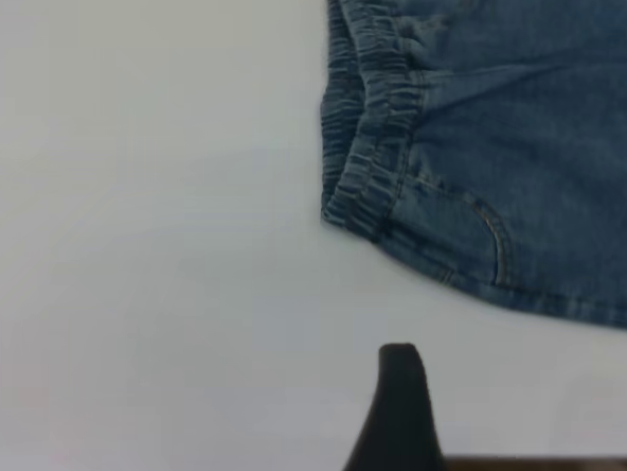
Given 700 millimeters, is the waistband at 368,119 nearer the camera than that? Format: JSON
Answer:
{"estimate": true}
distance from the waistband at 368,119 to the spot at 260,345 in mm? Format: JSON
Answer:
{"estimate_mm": 171}
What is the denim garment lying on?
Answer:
The denim garment is lying on a plain white surface.
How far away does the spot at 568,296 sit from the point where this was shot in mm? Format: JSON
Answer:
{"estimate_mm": 409}
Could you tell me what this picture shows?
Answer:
A blue denim garment with an elastic waistband lies partly in view on a white surface, with a blurry dark gripper part at the bottom edge.
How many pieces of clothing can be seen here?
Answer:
Just one.
